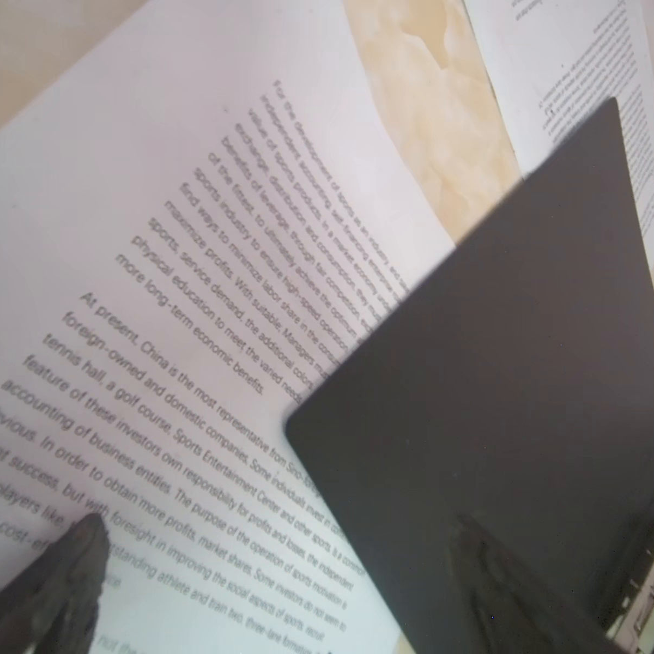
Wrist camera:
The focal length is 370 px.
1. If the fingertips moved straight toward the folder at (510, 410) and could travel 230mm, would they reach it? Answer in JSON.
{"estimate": true}
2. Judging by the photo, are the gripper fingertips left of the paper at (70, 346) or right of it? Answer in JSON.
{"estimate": "right"}
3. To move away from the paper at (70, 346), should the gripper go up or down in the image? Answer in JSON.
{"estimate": "down"}
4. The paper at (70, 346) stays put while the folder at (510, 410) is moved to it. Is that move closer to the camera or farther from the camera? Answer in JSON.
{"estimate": "closer"}
